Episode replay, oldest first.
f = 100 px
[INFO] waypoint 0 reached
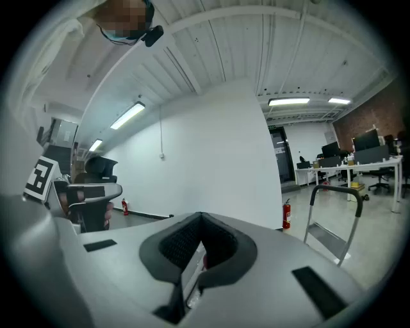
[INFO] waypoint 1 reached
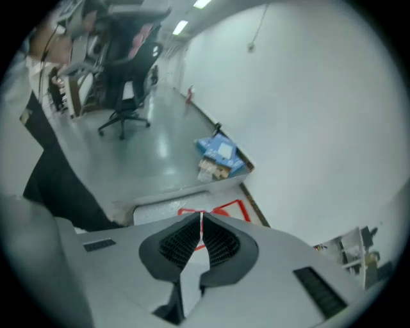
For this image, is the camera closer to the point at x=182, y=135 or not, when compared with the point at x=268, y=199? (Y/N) N
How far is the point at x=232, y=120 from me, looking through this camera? It's roughly 4.0 feet from the lens.
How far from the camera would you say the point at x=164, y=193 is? The point at x=164, y=193 sits about 2.1 feet away.
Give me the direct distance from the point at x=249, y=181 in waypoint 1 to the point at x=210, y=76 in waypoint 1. Roughly 6.5 feet in a straight line.
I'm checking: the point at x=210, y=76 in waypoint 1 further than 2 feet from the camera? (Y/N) Y
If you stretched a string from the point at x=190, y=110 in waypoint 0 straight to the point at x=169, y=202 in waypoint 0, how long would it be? The distance is about 5.8 feet.
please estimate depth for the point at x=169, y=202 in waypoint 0 It's about 5.6 feet away.
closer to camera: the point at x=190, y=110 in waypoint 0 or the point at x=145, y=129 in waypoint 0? I'd say the point at x=190, y=110 in waypoint 0.
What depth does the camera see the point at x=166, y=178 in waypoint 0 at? That's 5.7 feet.
